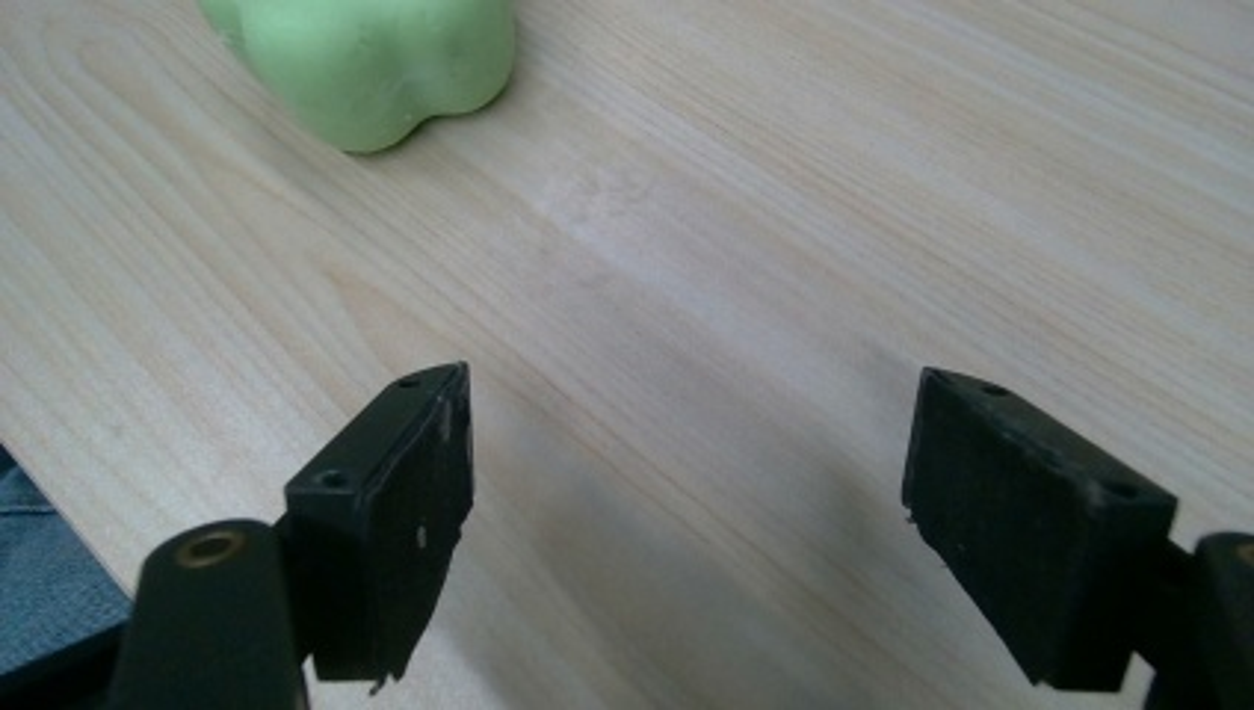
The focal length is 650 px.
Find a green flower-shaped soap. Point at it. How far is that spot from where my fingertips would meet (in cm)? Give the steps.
Where the fingertips would meet: pixel (676, 392), depth ≈ 11.2 cm
Green flower-shaped soap: pixel (371, 66), depth ≈ 12.4 cm
Forward = object depth - fingertip depth = 12.4 - 11.2 = 1.2 cm
Right of the fingertips ≈ -5.8 cm
Down from the fingertips ≈ -6.2 cm
Total distance = √(forward² + right² + down²) = √(1.2² + (-5.8)² + (-6.2)²) = 8.6 cm
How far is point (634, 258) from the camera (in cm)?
13.5
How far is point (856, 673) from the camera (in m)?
0.11
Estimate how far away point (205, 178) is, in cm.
14.9
